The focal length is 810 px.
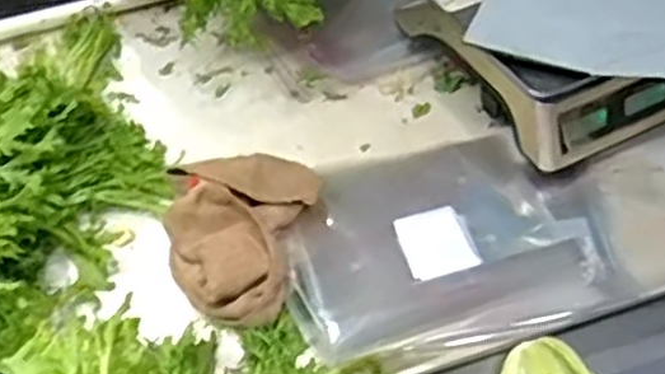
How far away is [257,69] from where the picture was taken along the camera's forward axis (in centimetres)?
99.5

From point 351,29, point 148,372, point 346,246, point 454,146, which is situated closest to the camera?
point 148,372

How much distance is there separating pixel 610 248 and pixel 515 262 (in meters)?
0.109

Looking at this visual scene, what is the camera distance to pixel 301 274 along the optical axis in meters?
0.765

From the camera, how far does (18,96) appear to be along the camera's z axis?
807 millimetres

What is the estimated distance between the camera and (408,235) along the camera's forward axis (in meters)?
0.798

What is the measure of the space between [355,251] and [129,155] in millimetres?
261

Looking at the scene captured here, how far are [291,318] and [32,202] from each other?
259 mm

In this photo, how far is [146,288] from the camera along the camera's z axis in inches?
31.01

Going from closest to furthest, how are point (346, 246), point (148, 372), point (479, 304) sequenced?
point (148, 372), point (479, 304), point (346, 246)

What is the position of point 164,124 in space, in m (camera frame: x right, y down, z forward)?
(-0.194, -0.073, 0.939)

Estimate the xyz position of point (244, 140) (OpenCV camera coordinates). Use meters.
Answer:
(-0.098, -0.052, 0.904)

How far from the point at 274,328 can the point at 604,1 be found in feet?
1.624

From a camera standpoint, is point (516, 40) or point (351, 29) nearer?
point (516, 40)

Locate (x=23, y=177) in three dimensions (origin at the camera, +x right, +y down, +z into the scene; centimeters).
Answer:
(-28.7, -0.9, 75.7)

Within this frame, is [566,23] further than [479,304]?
Yes

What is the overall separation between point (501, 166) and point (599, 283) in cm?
17.7

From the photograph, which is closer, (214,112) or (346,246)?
(346,246)

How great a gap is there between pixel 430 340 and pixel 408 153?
248mm

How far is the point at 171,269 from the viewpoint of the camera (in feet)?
2.584

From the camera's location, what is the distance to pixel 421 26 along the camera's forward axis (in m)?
0.938

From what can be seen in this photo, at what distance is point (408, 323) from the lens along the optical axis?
710 millimetres

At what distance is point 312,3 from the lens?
2.944ft
